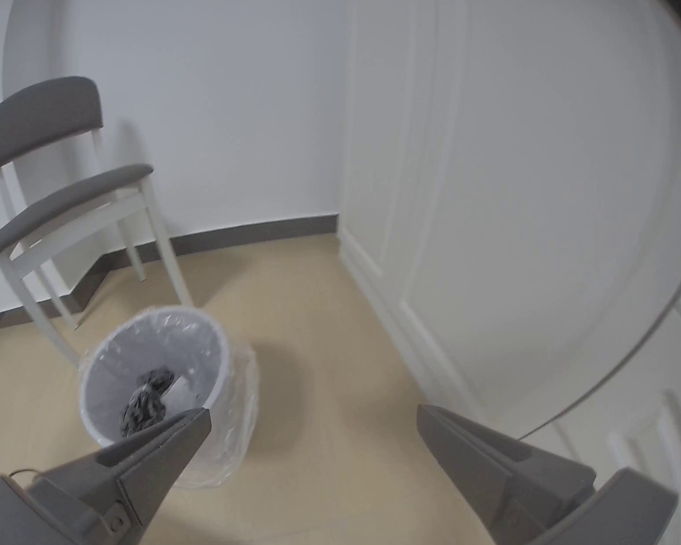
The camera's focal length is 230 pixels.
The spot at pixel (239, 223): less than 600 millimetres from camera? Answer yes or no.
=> No
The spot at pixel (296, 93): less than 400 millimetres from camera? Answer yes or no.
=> No
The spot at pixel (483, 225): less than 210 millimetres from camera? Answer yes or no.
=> No
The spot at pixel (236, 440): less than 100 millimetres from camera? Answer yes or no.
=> No
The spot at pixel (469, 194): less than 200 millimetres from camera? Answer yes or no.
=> No
